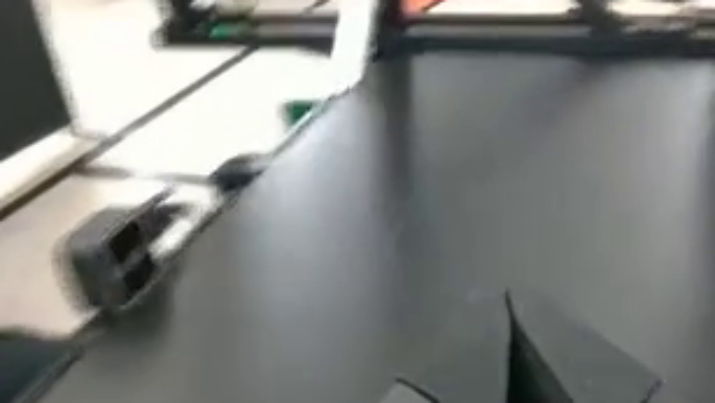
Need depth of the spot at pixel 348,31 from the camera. 70.0 cm
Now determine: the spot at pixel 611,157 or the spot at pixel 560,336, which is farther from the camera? The spot at pixel 611,157
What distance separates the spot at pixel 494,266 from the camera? 41.6 cm
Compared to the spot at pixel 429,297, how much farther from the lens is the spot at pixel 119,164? 207.3 cm
